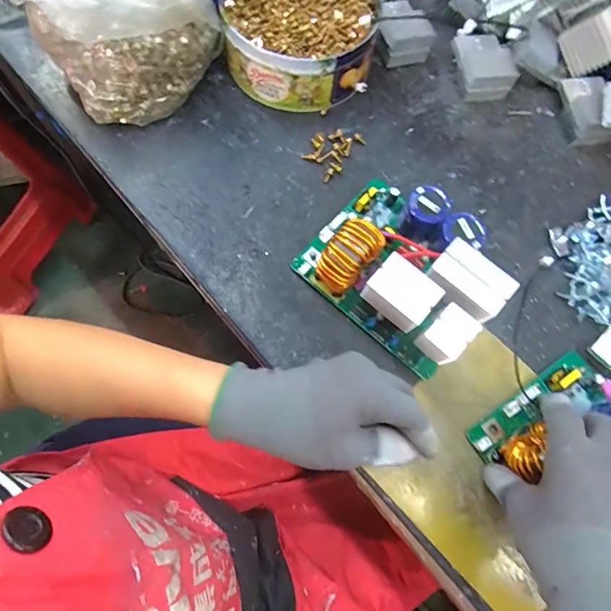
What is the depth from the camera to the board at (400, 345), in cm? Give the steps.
Edges: (298, 254), (435, 371)
Physical size across the view ≈ 14.5 cm
Size in the image = sqrt((435 - 298)^2 + (371 - 254)^2) = 180 px
Focal length ≈ 440 px
Depth = focal length * physical size / size in the image = 440 * 14.5 / 180 = 35.4 cm
